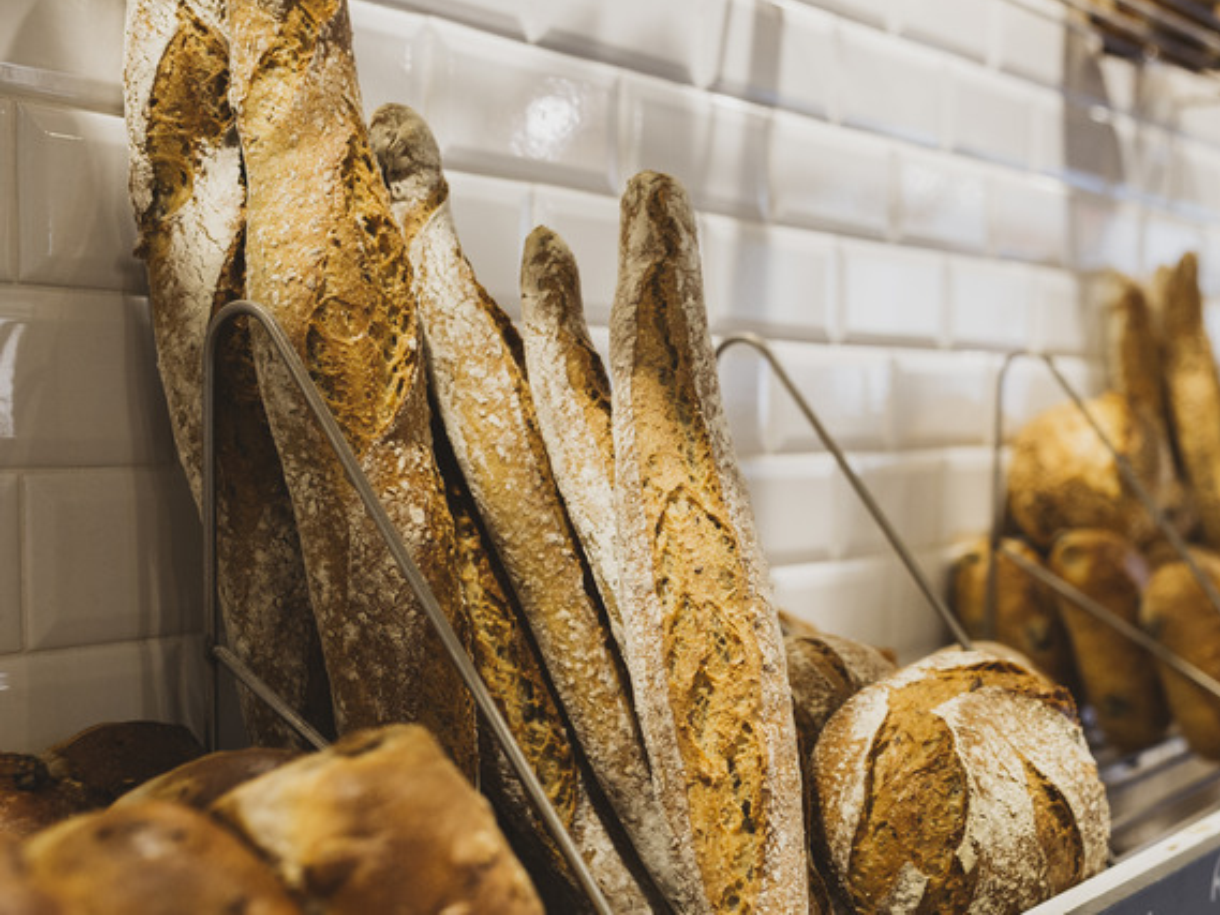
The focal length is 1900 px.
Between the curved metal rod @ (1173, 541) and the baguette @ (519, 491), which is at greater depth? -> Depth comparison of the curved metal rod @ (1173, 541) and the baguette @ (519, 491): the farther is the curved metal rod.
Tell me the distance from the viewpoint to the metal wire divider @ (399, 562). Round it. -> The metal wire divider @ (399, 562) sits 1.0 m from the camera.
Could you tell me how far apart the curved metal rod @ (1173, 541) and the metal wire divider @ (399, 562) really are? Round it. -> The vector from the curved metal rod @ (1173, 541) to the metal wire divider @ (399, 562) has a length of 0.7 m.
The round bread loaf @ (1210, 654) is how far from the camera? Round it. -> The range from the camera to the round bread loaf @ (1210, 654) is 1.6 m.
